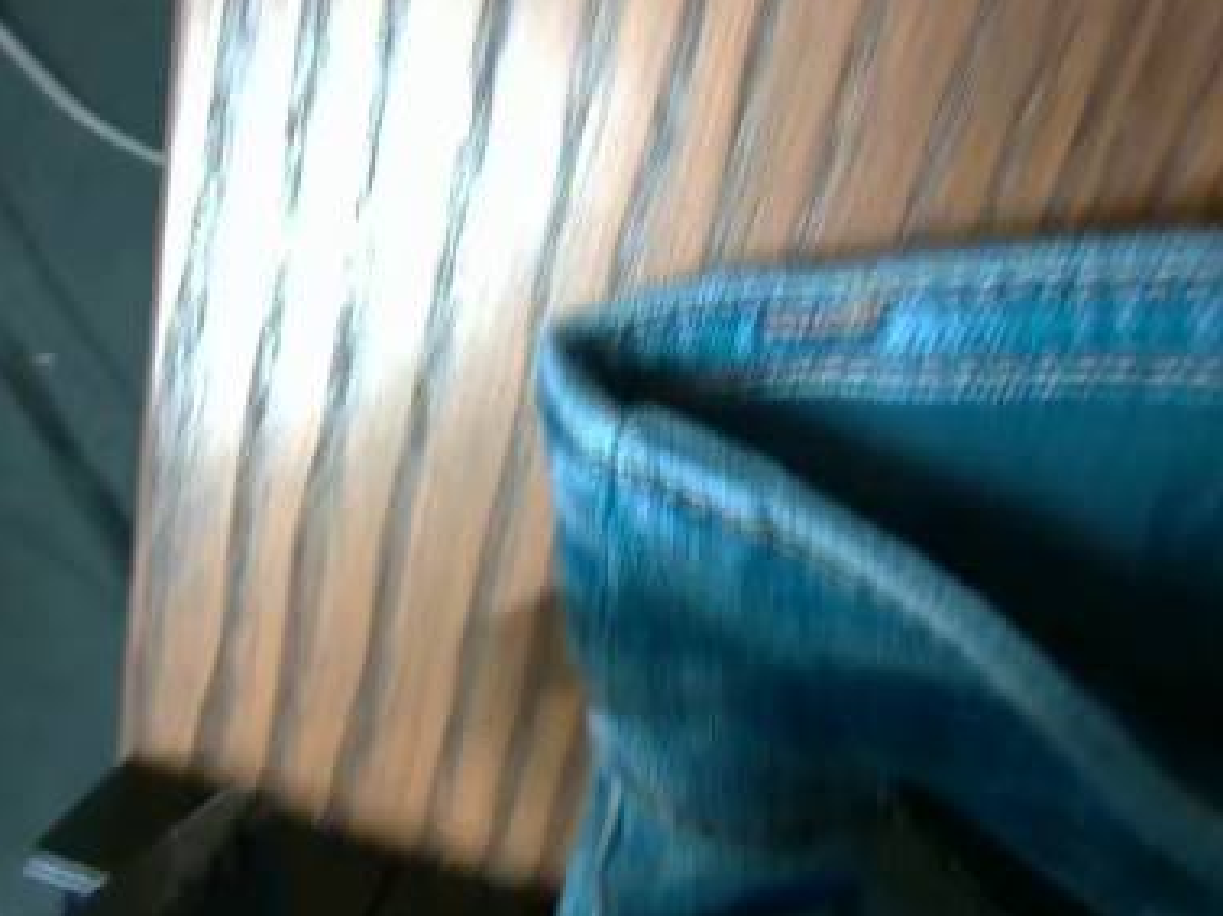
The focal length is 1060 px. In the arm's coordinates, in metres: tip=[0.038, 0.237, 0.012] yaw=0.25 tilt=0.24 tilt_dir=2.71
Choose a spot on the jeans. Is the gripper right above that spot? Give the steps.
Jeans: at (1085, 632)
Spot straight below the gripper: (595, 745)
Offset right in the image ≈ 0.047 m
Offset up in the image ≈ 0.017 m
Image right, in the arm's axes = (cos(yaw), sin(yaw)) = (cos(0.25), sin(0.25)) = (0.969, 0.247)
Image up, in the arm's axes = (-sin(yaw), cos(yaw)) = (-0.247, 0.969)
Move = offset right × image right + offset up × image up = 0.047 × (0.969, 0.247) + 0.017 × (-0.247, 0.969) = (0.041, 0.028) m
New position = tip + move = (0.038, 0.237) + (0.041, 0.028) = (0.079, 0.265) m
Length of the move = √(0.041² + 0.028²) = 0.050 m
Lined up (within 0.02 m)? 0.050 ≥ 0.02, so no
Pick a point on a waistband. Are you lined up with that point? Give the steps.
Waistband: at (991, 325)
Spot straight below the gripper: (595, 745)
Offset right in the image ≈ 0.035 m
Offset up in the image ≈ 0.045 m
Image right, in the arm's axes = (cos(yaw), sin(yaw)) = (cos(0.25), sin(0.25)) = (0.969, 0.247)
Image up, in the arm's axes = (-sin(yaw), cos(yaw)) = (-0.247, 0.969)
Move = offset right × image right + offset up × image up = 0.035 × (0.969, 0.247) + 0.045 × (-0.247, 0.969) = (0.023, 0.052) m
New position = tip + move = (0.038, 0.237) + (0.023, 0.052) = (0.061, 0.289) m
Length of the move = √(0.023² + 0.052²) = 0.057 m
Lined up (within 0.02 m)? 0.057 ≥ 0.02, so no
